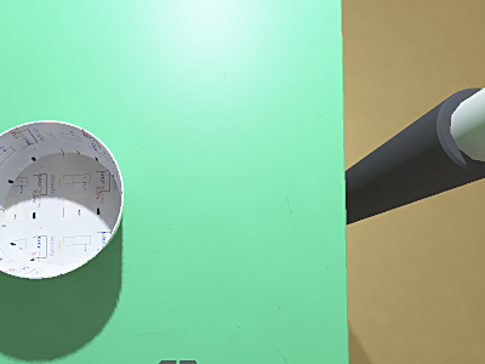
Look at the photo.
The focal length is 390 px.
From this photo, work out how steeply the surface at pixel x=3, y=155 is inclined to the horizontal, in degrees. Approximately 78°.
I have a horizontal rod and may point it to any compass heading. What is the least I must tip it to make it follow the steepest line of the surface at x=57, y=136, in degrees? Approximately 78°.
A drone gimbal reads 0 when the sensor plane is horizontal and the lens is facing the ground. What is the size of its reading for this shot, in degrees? Approximately 15°.
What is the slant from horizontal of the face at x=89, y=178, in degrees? Approximately 0°.
